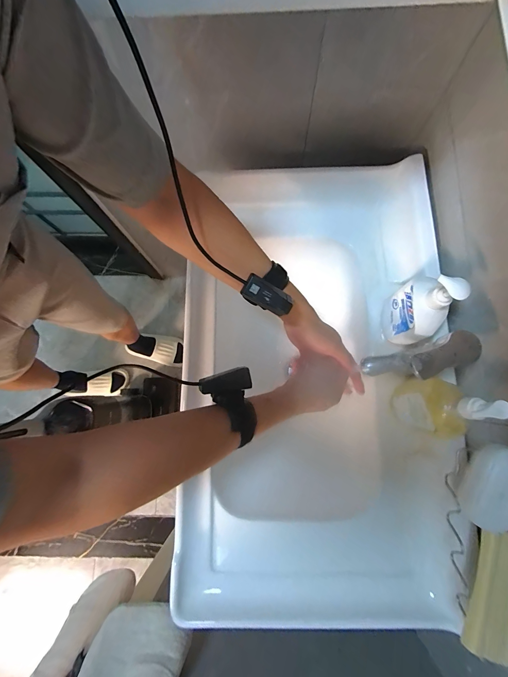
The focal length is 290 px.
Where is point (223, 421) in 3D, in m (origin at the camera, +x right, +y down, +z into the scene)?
(-0.039, 0.108, 0.377)

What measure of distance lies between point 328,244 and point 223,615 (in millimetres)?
701

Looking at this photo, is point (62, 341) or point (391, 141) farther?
point (62, 341)

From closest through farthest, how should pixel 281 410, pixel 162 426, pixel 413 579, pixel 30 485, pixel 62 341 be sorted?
pixel 30 485 < pixel 162 426 < pixel 281 410 < pixel 413 579 < pixel 62 341

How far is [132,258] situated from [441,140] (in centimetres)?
141.0

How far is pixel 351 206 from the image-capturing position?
0.602m

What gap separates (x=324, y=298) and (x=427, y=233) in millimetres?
228

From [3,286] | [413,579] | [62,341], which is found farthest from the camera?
[62,341]

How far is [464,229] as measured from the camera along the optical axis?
1.630 ft

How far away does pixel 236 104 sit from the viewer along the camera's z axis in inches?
23.11

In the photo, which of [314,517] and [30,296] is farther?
[30,296]

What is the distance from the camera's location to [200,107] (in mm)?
602

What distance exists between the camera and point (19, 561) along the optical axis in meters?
1.410

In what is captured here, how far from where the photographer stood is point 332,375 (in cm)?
49.8

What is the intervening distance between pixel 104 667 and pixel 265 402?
1.886 ft

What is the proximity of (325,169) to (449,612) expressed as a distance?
0.819m

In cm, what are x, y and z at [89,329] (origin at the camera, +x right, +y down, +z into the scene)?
(-46.5, -2.5, 84.0)

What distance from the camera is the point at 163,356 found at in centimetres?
139.4

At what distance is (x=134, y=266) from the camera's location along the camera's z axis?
5.075 feet

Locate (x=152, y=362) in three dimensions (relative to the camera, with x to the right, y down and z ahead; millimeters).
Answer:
(-499, 120, 1457)

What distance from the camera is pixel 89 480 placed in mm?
273

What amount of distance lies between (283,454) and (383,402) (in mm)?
220
